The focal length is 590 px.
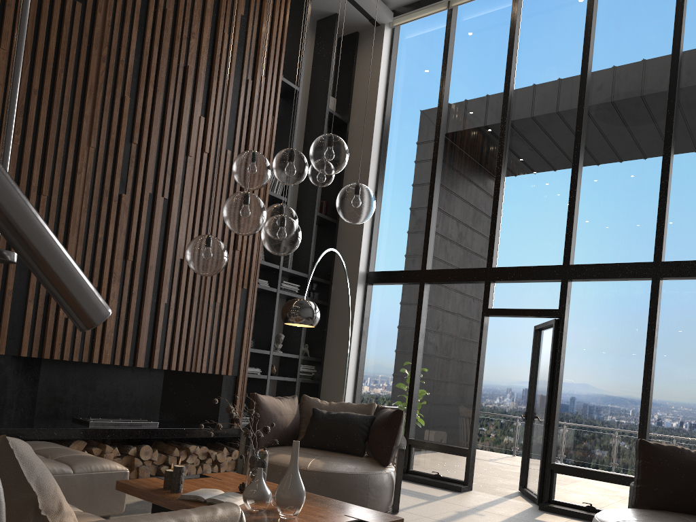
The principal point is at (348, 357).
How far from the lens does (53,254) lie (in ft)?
1.41

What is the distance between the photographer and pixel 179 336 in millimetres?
5818

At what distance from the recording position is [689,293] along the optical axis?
555 cm

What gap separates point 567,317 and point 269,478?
11.6ft

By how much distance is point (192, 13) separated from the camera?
575 centimetres

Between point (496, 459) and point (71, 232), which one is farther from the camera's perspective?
point (496, 459)

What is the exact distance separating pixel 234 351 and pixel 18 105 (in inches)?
115

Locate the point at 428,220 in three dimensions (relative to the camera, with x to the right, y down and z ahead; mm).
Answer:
(981, -1672, 7245)

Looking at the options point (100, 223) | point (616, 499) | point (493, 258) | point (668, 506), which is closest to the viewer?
point (668, 506)

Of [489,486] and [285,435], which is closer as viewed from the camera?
[285,435]

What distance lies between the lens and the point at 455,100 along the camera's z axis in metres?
7.30

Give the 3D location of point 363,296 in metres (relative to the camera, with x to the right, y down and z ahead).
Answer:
(0.20, -0.79, 7.72)

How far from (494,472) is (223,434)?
4.17m

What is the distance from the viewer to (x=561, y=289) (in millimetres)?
6177

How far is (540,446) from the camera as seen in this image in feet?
21.2

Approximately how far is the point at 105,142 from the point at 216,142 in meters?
1.24

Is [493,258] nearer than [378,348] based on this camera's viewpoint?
Yes

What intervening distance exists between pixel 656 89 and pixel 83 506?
20.7 feet

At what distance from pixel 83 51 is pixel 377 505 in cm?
445

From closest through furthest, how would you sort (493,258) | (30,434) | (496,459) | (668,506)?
(668,506)
(30,434)
(493,258)
(496,459)

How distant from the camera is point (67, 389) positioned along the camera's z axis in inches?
215

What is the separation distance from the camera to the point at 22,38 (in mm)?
460

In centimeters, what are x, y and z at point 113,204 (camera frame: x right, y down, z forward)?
(-205, -134, 520)
